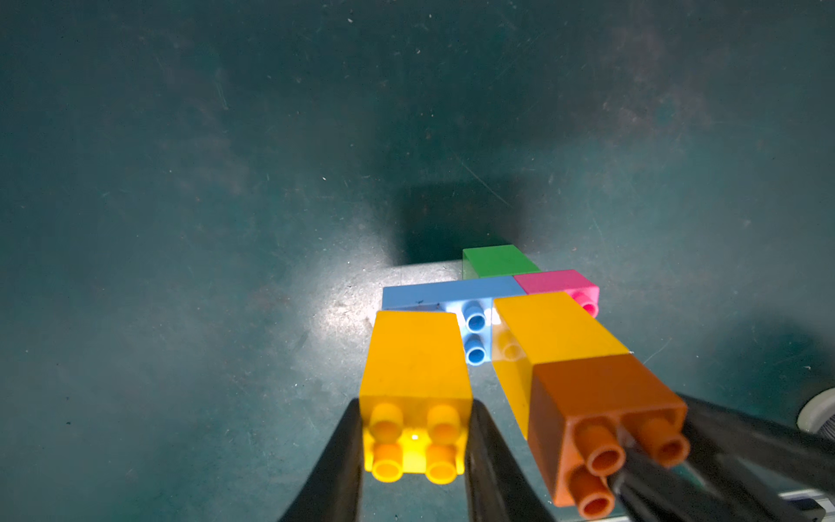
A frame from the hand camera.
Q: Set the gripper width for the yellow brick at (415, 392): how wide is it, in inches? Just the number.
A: 1.2
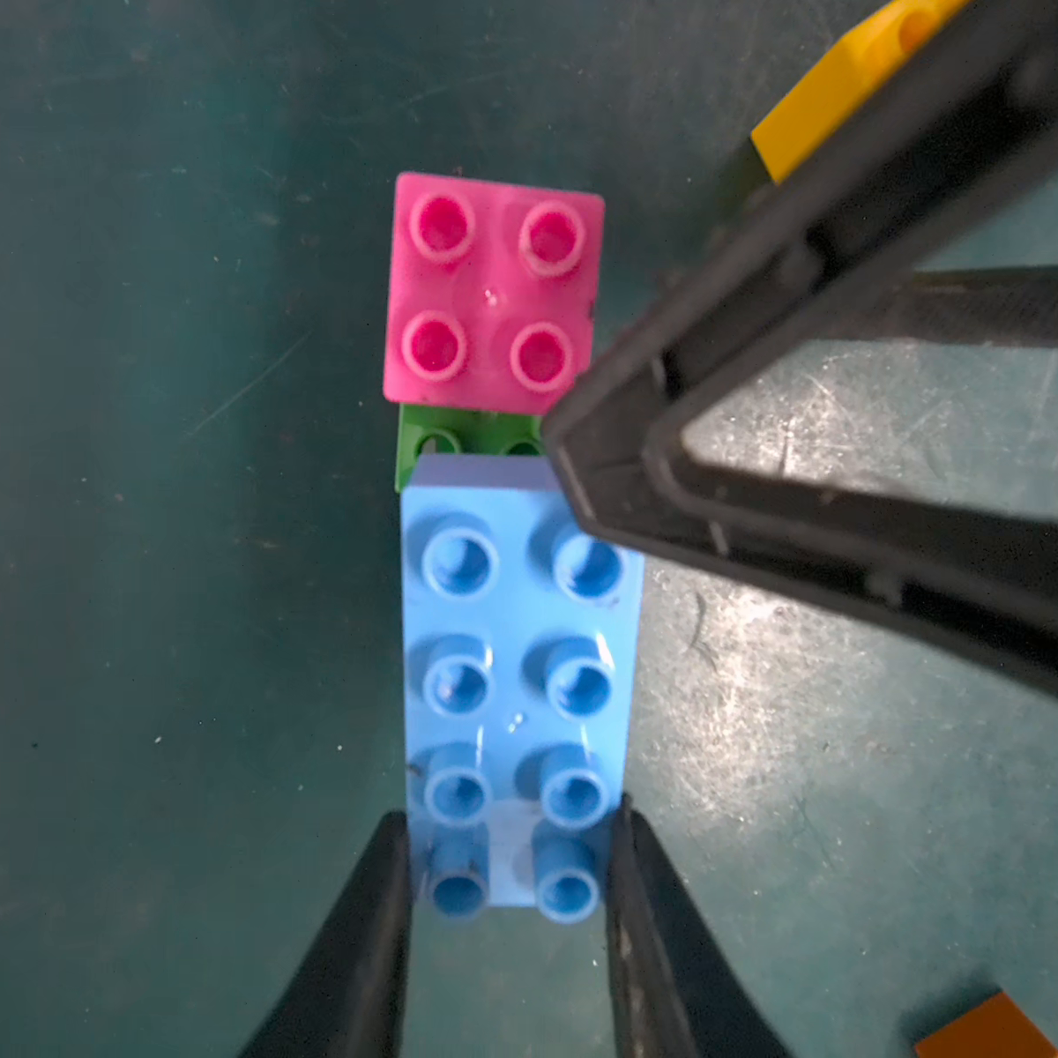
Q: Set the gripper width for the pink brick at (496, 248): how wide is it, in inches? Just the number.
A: 1.1
